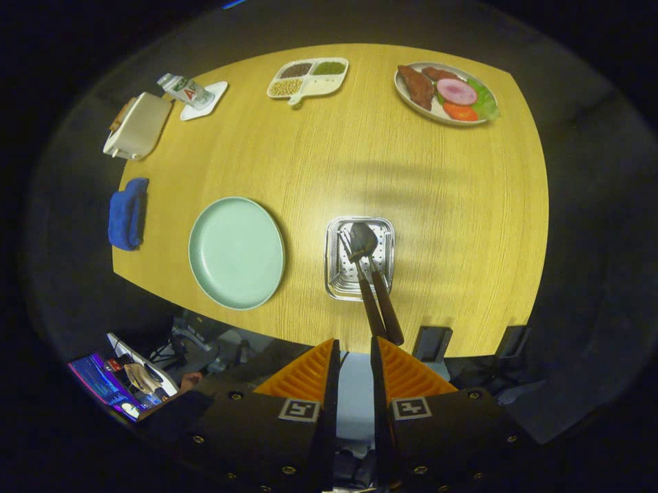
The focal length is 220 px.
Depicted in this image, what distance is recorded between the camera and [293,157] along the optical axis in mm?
353

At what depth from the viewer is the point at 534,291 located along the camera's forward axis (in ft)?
0.901

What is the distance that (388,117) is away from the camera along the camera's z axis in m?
0.316

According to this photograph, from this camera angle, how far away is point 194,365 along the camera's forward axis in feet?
3.482

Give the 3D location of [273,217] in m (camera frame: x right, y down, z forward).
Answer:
(-0.092, -0.055, 0.362)

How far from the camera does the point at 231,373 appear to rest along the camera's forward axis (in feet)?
1.705

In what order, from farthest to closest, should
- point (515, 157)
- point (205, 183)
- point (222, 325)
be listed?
point (222, 325) > point (205, 183) > point (515, 157)

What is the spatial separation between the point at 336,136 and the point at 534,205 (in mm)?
380

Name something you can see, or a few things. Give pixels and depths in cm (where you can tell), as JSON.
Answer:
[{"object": "screen", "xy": [106, 383]}, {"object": "white coaster", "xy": [216, 94]}, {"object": "blue cloth", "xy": [128, 213]}, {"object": "square wire cutlery holder", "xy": [360, 259]}, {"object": "cream box", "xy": [137, 127]}, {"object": "wooden table", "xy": [387, 150], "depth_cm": 31.9}]

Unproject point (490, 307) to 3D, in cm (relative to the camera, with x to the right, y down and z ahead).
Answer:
(27.0, 11.6, 29.5)

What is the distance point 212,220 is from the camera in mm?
377

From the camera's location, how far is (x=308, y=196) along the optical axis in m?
0.348

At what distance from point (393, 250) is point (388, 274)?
0.041 m

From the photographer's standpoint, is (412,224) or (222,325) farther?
(222,325)

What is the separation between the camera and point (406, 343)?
1.071 feet

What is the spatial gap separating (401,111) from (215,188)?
0.382 metres

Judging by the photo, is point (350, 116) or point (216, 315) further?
point (216, 315)

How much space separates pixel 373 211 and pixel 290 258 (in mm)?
154
